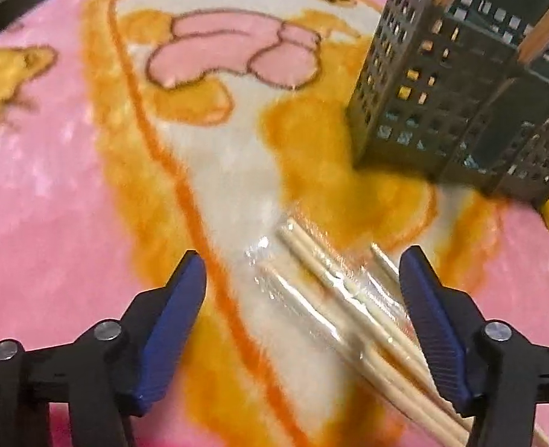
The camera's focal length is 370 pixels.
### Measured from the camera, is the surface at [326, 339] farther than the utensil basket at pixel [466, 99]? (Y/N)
N

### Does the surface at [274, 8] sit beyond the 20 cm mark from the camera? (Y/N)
Y

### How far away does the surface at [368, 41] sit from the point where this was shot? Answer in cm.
36.0 cm

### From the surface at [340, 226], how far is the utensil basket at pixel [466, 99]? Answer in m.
0.104 m

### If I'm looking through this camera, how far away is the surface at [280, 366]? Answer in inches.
5.5 in

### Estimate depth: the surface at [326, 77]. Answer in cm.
28.6 cm

